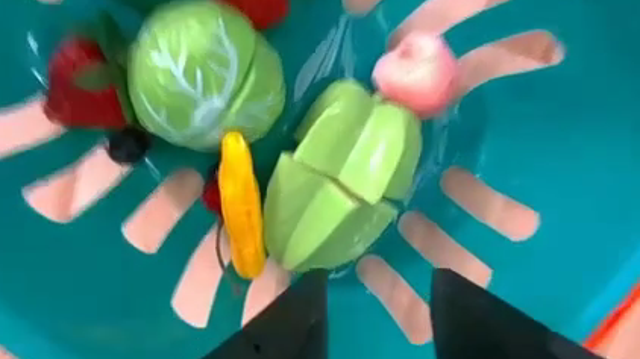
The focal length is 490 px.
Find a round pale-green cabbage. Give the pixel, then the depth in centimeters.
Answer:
(205, 71), 15.0 centimeters

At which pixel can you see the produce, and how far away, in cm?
(363, 152), 16.4 cm

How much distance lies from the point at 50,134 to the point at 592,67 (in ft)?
0.588

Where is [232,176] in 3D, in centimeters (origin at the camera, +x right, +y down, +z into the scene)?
(-2.9, -0.1, 16.4)

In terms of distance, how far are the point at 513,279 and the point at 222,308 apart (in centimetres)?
10.4

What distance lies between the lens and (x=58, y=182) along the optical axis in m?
0.161

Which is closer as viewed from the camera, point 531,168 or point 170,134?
point 170,134

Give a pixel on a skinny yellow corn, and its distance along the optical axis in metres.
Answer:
(241, 205), 0.169 metres

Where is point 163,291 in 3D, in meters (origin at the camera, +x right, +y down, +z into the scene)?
(-0.050, 0.036, 0.158)

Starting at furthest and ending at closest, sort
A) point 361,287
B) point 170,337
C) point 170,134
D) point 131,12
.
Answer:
point 361,287 → point 131,12 → point 170,134 → point 170,337

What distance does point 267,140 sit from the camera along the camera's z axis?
20.1 centimetres

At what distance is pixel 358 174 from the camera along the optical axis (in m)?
0.164

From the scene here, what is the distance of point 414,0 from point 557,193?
90 millimetres

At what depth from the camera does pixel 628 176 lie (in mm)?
144

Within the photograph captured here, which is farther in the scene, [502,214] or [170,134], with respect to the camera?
[502,214]

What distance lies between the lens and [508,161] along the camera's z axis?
198mm

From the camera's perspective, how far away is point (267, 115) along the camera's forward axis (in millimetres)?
166

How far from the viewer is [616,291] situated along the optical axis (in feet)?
0.445

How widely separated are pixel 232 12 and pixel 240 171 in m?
0.050

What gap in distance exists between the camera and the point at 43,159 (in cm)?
16.3
